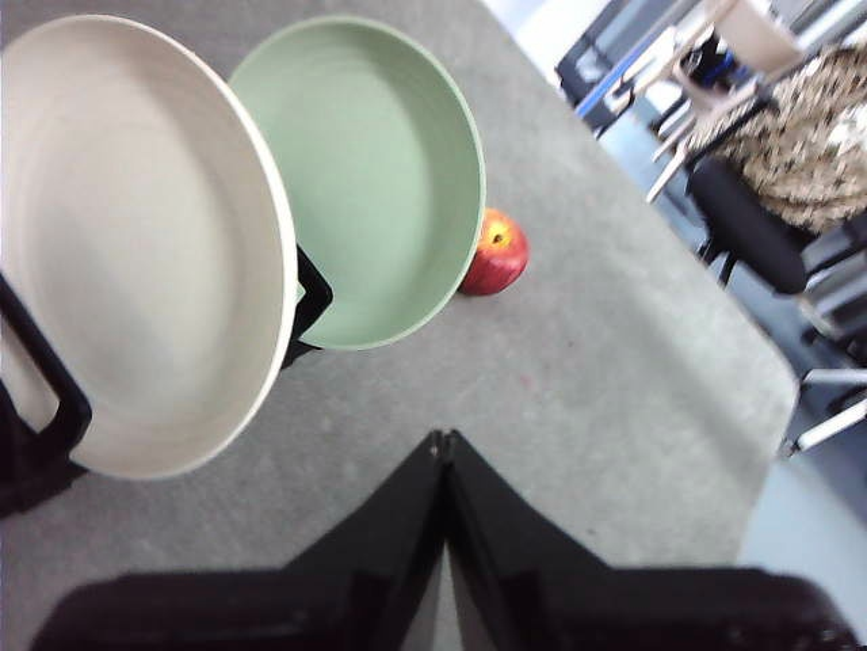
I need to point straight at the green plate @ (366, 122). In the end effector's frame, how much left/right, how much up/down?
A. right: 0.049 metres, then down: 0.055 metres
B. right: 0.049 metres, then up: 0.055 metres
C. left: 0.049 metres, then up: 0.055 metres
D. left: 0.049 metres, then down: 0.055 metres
C.
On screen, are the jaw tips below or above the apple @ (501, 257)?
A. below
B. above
A.
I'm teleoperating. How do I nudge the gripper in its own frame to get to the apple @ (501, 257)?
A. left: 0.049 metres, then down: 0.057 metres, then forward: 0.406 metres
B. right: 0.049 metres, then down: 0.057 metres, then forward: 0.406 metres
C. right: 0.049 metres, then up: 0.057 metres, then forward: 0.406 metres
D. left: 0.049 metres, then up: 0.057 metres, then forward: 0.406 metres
B.
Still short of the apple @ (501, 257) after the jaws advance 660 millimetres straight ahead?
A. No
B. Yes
A.
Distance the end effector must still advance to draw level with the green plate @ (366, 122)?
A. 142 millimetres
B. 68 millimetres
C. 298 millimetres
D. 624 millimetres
C.
